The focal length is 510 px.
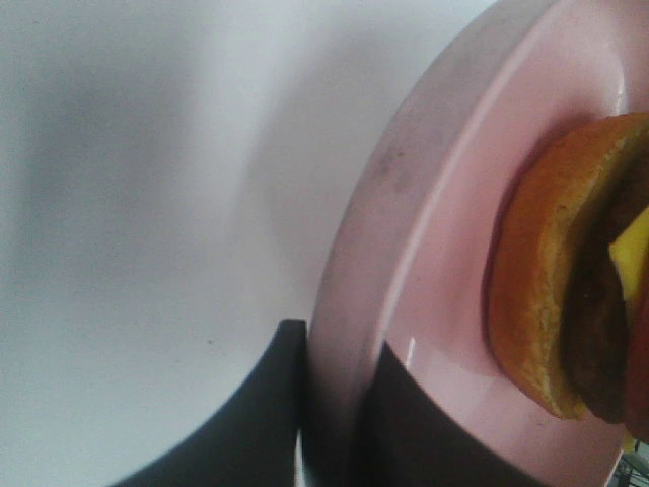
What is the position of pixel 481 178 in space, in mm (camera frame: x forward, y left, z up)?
(139, -43, 13)

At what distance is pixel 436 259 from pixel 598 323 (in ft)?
0.14

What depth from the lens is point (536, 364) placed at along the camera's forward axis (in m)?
0.14

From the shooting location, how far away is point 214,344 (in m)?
0.18

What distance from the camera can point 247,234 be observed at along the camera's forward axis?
0.18m

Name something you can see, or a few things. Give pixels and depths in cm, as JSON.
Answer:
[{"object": "burger", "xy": [568, 275], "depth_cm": 13.6}, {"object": "pink plate", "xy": [406, 255], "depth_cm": 7.7}]

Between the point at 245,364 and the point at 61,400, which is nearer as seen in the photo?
the point at 61,400

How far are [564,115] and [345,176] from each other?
0.09 m

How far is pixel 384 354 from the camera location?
10.1 centimetres

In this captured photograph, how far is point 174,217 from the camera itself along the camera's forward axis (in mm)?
164

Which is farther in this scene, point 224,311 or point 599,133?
point 224,311

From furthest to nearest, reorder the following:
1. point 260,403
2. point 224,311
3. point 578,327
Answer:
point 224,311, point 578,327, point 260,403

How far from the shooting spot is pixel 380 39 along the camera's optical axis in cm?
21.2

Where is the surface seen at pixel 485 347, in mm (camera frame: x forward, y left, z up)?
(158, -50, -38)

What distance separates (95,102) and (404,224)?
0.11 meters

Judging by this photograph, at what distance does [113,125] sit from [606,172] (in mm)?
136

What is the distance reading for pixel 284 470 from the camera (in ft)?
0.21

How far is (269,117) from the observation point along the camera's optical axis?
7.16 inches
